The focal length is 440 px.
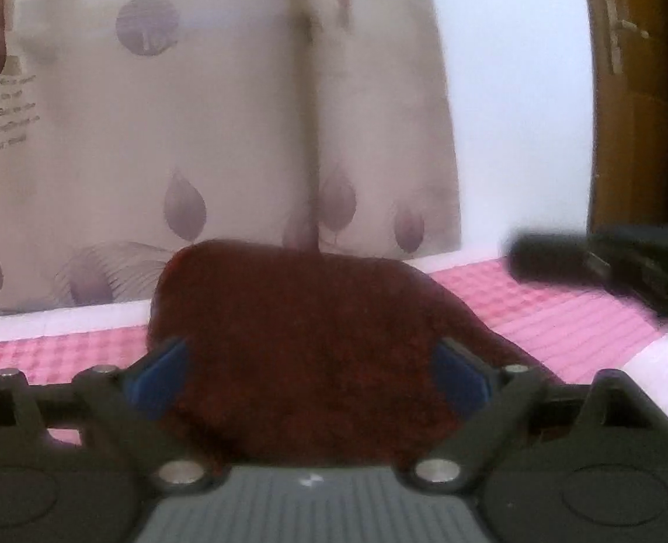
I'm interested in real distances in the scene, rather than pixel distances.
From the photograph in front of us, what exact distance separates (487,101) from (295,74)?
1.017ft

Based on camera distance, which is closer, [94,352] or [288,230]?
[94,352]

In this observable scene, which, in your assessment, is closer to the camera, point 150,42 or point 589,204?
point 150,42

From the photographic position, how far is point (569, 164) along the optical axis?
2.394 feet

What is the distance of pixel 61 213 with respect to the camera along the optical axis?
0.447 metres

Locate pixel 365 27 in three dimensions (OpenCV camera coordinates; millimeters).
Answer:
(43, -310, 501)

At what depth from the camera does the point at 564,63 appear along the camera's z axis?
0.657m

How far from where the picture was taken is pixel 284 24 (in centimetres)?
47.8

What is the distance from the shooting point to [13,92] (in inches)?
14.04

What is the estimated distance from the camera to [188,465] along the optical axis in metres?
0.063

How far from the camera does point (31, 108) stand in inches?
15.18

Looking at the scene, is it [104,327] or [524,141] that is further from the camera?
[524,141]

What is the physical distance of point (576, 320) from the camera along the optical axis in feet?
1.489

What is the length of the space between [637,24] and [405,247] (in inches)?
31.36

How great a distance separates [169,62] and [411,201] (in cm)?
38.5

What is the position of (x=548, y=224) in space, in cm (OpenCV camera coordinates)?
(40.1, -8.1, 75.0)

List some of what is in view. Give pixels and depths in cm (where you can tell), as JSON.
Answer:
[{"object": "white wall", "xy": [508, 55], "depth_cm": 60.8}, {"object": "dark red fuzzy cloth", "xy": [310, 347]}, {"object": "pale curtain", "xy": [141, 84], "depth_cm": 44.0}]

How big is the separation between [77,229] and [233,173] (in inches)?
8.16
